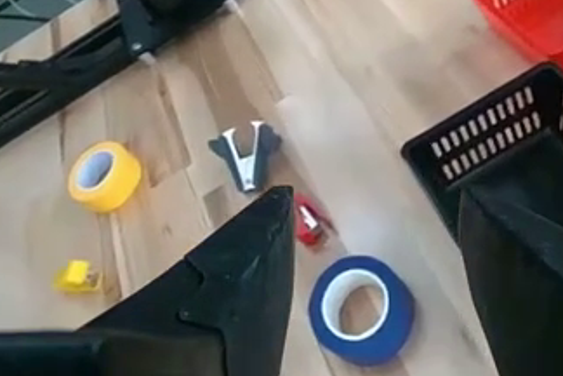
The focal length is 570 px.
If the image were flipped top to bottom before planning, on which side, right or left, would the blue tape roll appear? Right.
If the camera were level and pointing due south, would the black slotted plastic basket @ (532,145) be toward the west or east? West.
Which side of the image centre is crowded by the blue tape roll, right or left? Right.
